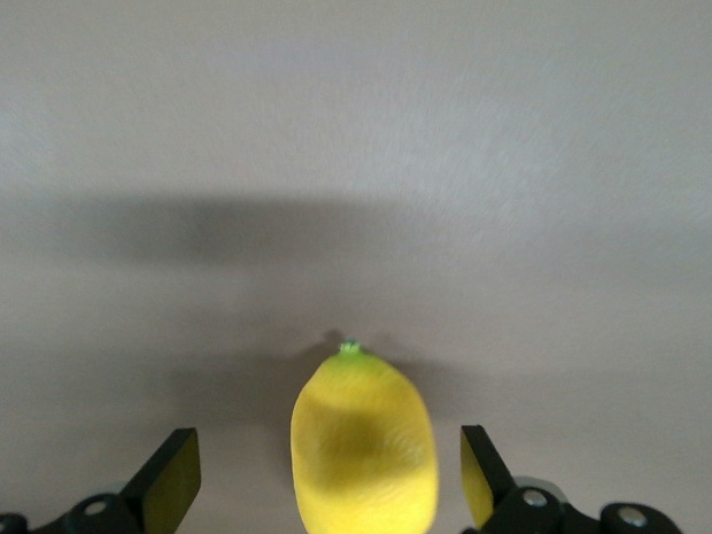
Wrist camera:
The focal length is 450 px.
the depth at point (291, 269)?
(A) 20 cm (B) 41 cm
A

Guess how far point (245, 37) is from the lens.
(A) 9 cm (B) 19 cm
B

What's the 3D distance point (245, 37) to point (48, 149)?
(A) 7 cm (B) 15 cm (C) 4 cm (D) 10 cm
D

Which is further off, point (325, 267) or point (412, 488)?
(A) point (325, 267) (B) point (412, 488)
A

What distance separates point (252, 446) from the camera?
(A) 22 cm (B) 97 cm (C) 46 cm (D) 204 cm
A

